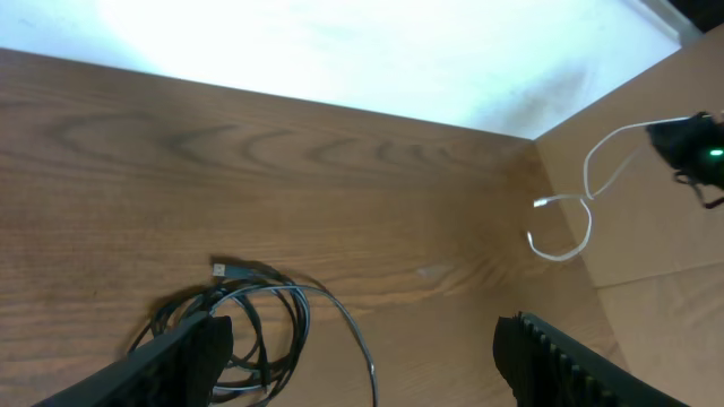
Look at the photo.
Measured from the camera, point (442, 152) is 761 millimetres away.
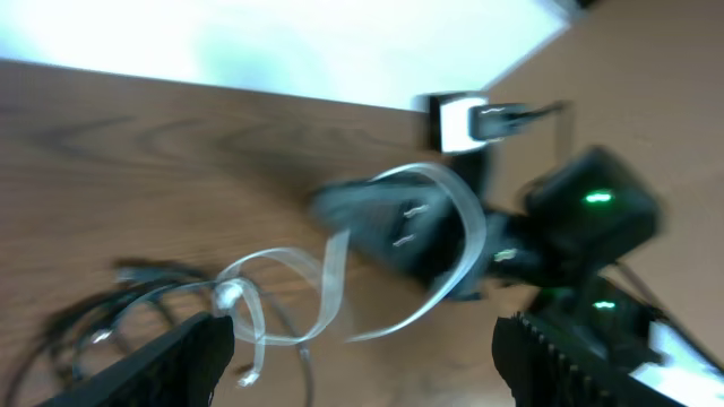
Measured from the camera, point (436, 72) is 799 millimetres away.
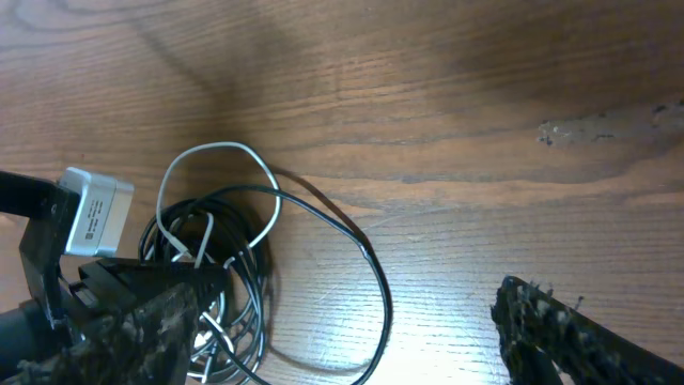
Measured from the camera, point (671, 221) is 184 millimetres away.
